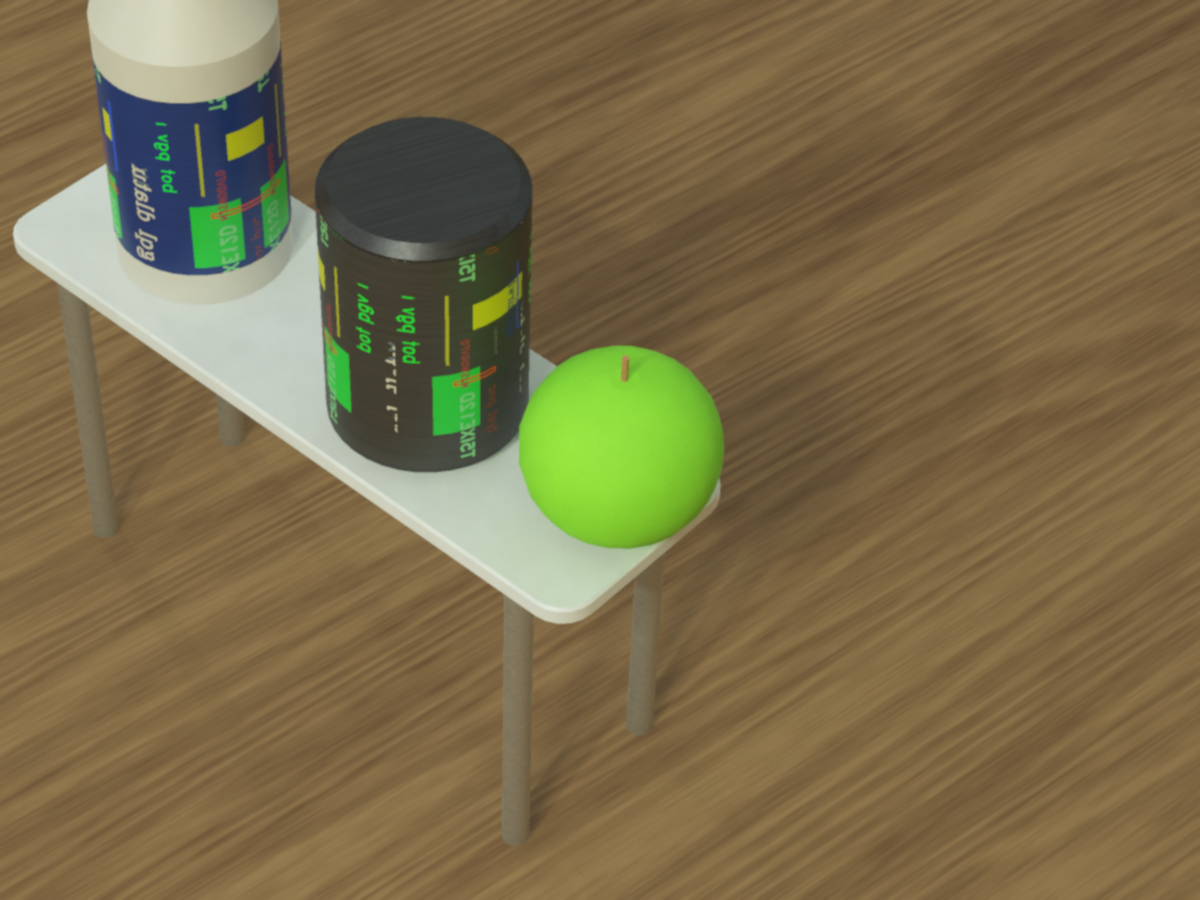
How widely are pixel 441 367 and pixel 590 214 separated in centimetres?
39.5

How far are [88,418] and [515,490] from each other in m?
0.23

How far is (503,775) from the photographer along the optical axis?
106.0 centimetres

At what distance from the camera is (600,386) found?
0.95 m

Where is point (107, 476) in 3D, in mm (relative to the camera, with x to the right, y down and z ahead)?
(-205, 11, 1168)

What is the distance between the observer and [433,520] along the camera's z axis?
0.99 meters

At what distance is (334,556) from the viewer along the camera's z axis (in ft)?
3.90

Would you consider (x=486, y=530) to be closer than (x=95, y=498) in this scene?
Yes

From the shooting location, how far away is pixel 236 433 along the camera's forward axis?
48.28 inches

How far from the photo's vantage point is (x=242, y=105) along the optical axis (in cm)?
100.5

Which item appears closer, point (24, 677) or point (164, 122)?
point (164, 122)

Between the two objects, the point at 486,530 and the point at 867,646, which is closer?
the point at 486,530

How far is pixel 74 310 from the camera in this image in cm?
109.6

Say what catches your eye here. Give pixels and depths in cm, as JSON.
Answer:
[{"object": "can", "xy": [425, 292], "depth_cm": 93.8}]

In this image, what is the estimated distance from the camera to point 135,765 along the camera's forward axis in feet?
3.64

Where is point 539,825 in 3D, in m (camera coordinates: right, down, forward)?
(-0.024, 0.147, 1.094)

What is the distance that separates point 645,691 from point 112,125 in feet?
0.99

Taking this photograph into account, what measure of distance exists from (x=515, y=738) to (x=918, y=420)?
303 mm
